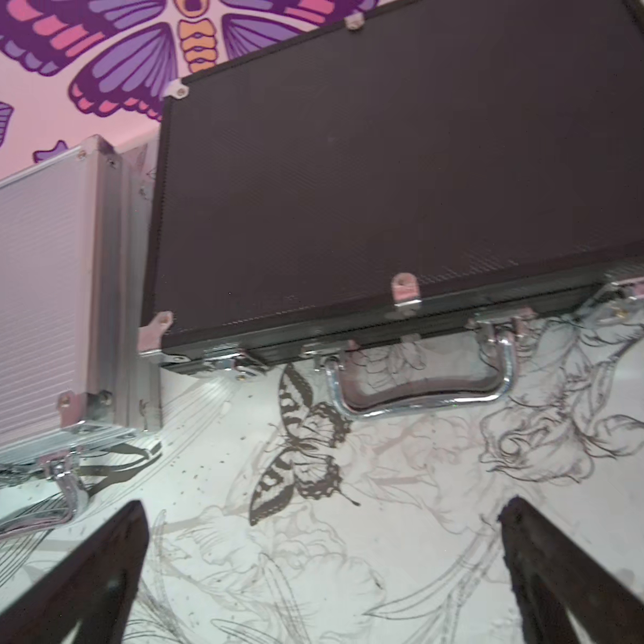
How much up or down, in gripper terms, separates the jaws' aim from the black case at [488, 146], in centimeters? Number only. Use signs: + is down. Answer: -7.8
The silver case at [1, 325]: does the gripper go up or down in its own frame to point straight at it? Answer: down
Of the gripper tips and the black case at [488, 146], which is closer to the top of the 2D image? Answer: the black case at [488, 146]
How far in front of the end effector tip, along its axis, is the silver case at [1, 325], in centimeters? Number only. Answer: 14.4
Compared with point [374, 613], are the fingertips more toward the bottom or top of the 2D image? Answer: top
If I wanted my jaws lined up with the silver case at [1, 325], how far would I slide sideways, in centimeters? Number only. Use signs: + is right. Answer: -21.2
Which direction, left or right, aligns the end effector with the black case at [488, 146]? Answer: right
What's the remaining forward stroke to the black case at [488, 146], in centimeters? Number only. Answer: 14.1
